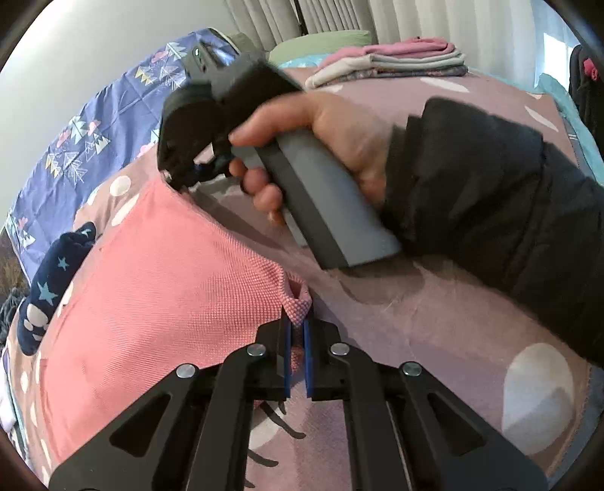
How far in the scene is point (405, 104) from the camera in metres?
0.192

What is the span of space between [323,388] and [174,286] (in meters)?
0.124

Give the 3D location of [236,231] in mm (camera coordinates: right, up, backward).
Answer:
(-47, 11, -170)

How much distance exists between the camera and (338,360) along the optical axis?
0.075m

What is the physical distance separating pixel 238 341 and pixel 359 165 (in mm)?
108

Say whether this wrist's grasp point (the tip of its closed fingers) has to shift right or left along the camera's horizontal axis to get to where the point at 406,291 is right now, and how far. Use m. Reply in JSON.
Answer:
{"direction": "right", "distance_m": 0.055}

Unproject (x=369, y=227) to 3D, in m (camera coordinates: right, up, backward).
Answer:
(0.032, 0.009, -0.105)

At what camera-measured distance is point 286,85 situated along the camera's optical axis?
110mm

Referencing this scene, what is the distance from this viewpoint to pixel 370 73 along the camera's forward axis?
0.254 metres

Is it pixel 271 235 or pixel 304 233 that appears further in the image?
pixel 271 235

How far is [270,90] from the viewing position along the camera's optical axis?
110 millimetres

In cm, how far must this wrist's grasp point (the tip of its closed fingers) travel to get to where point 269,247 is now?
4.4

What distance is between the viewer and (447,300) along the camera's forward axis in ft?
0.325

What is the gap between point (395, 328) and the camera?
0.100m

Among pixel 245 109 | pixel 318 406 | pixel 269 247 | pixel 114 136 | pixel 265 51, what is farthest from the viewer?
pixel 265 51

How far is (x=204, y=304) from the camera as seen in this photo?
12.6cm

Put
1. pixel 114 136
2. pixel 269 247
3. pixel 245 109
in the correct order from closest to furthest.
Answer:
pixel 245 109 → pixel 269 247 → pixel 114 136

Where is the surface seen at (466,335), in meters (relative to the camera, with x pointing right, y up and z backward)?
(0.081, -0.044, -0.086)

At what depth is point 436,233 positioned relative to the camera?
9.7 cm

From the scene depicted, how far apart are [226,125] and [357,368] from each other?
14.8 centimetres

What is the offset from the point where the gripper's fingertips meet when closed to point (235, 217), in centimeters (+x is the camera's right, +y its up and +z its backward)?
(-5.1, 5.8, -5.0)

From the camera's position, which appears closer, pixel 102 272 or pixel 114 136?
pixel 102 272

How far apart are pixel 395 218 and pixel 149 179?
600 millimetres

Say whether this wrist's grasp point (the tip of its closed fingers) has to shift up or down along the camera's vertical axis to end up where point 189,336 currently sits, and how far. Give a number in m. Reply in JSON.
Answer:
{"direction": "down", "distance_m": 0.019}

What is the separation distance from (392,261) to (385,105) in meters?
0.175

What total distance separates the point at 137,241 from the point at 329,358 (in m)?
0.221

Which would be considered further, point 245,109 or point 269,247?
point 269,247
